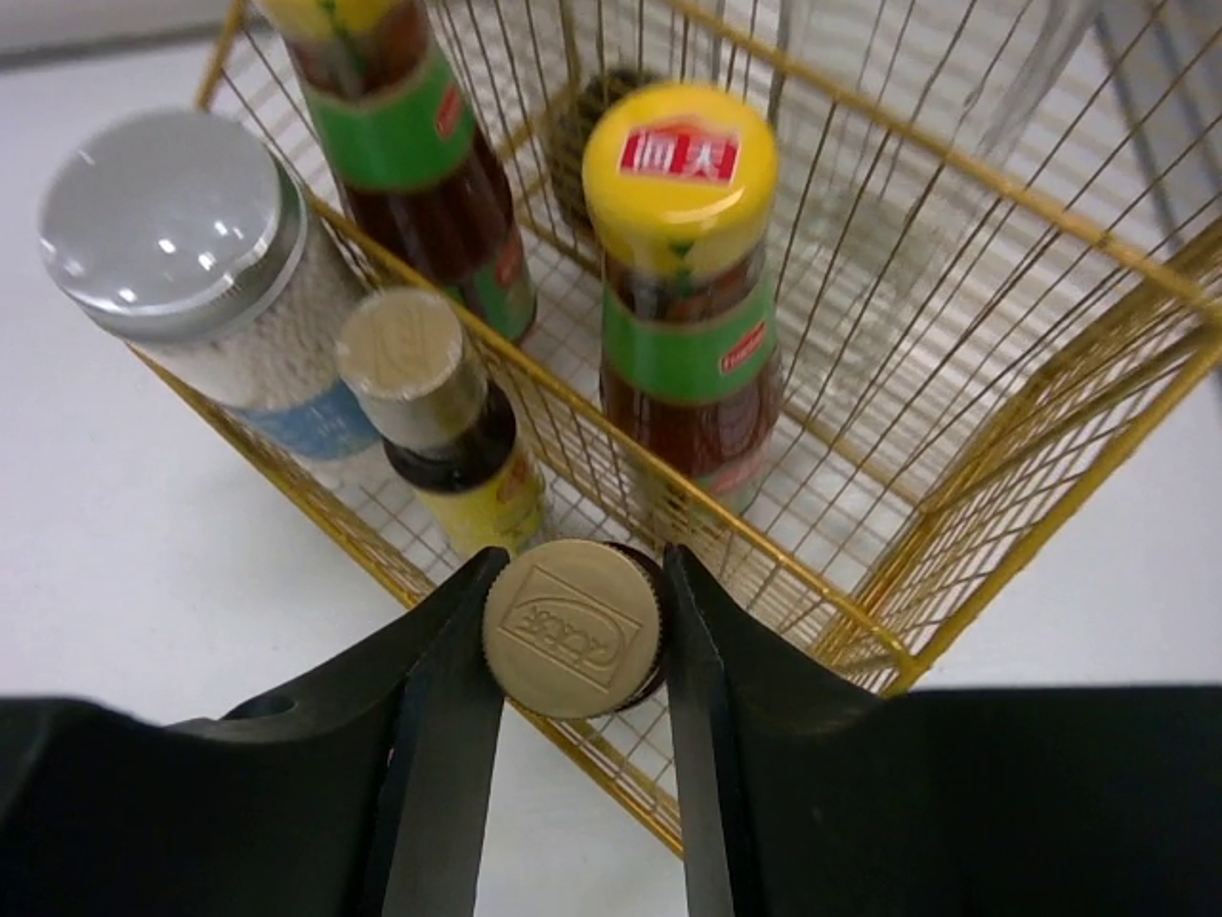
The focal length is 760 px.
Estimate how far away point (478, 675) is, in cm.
11.2
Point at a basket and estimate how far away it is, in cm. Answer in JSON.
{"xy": [913, 488], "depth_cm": 32.3}
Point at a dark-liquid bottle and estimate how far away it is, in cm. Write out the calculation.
Pixel: (422, 180)
Edges: (341, 191), (482, 131)
Apparent span = √((482 - 341)² + (191 - 131)²) = 153 px
Actual span ≈ 4.2 cm
Distance = focal length · actual span / apparent span = 760 · 4.2 / 153 = 20.9 cm
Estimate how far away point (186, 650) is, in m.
0.339
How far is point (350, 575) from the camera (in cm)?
34.3
